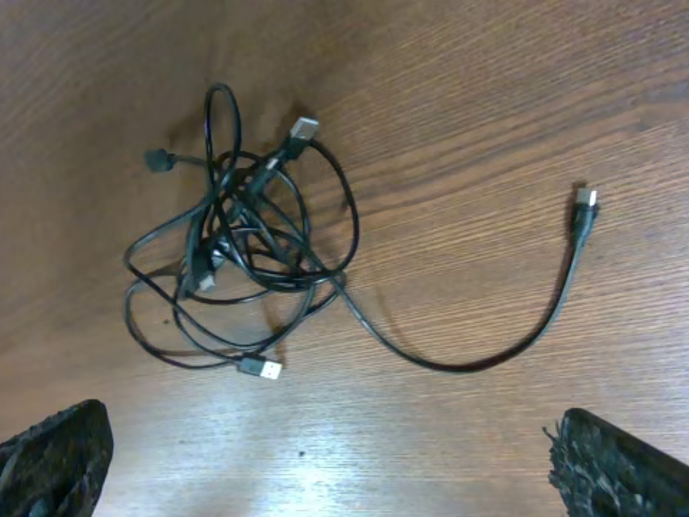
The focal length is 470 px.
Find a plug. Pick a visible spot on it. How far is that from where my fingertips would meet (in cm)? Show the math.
Where the fingertips would meet: at (336, 428), depth ≈ 9.5 cm
Plug: at (253, 365), depth ≈ 34.3 cm
Forward = object depth - fingertip depth = 34.3 - 9.5 = 24.8 cm
Right of the fingertips ≈ -6.2 cm
Down from the fingertips ≈ 4.5 cm
Distance = √(forward² + right² + down²) = √(24.8² + (-6.2)² + 4.5²) = 26.0 cm
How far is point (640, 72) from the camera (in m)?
0.20
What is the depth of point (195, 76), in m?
0.31
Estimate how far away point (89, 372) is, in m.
0.44
